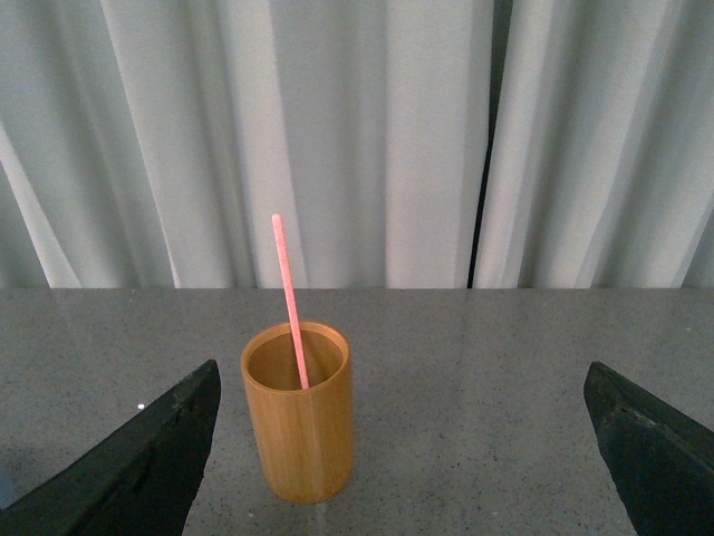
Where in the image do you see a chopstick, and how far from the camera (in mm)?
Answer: column 291, row 302, 355 millimeters
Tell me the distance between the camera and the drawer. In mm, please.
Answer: I'd need a view that shows the drawer, and this one doesn't.
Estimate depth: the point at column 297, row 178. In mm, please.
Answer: 555 millimeters
